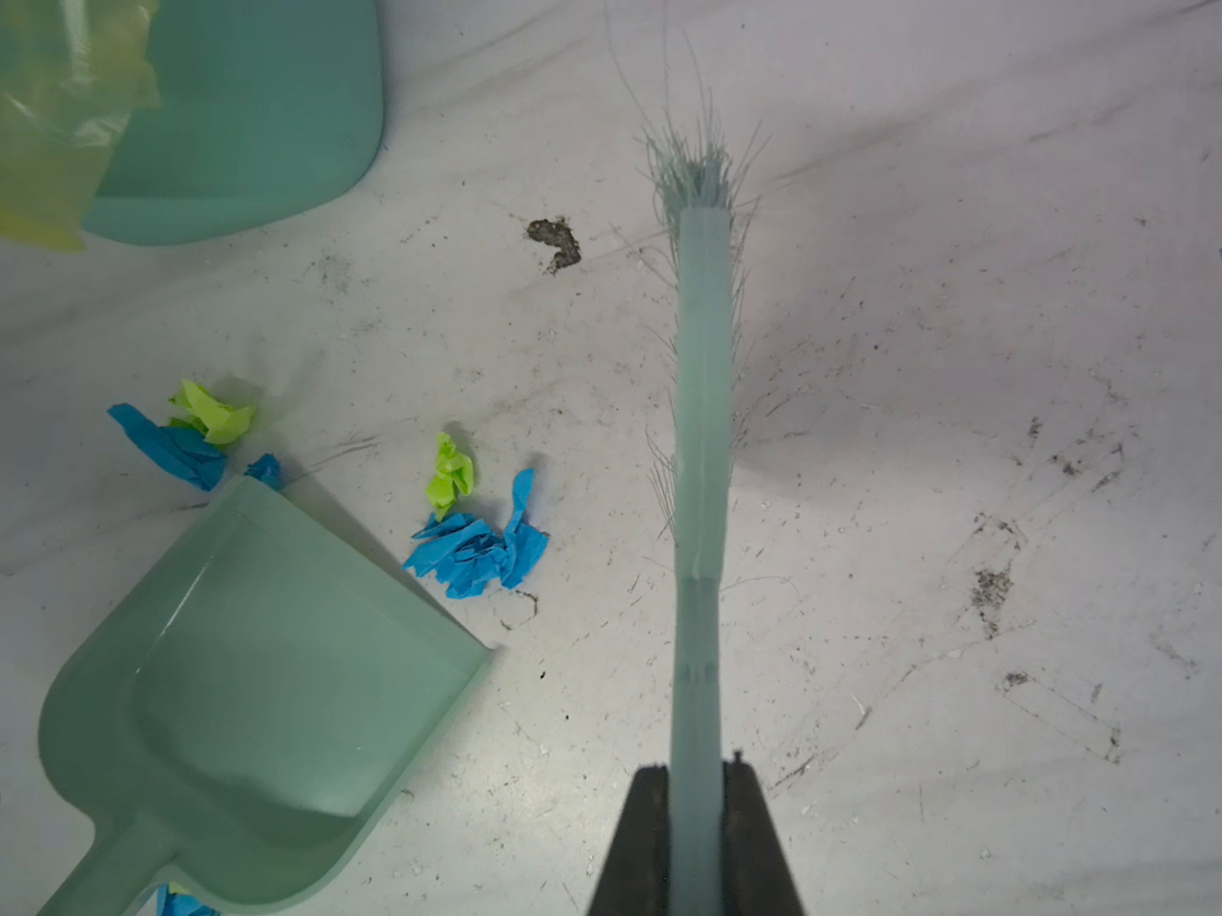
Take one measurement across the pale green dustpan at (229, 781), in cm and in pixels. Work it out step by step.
True span ~ 14.9 cm
Opposite edges: (65, 664), (346, 864)
Span in the image = sqrt((346 - 65)**2 + (864 - 664)**2) = 345 px
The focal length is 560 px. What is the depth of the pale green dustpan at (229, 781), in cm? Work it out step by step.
Depth = focal length * true span / span in the image = 560 * 14.9 / 345 = 24.2 cm
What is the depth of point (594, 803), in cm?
25.3
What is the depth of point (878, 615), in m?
0.244
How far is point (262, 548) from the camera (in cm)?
27.5
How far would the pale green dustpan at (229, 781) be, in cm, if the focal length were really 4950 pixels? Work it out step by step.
Depth = focal length * true span / span in the image = 4950 * 14.9 / 345 = 213.8 cm
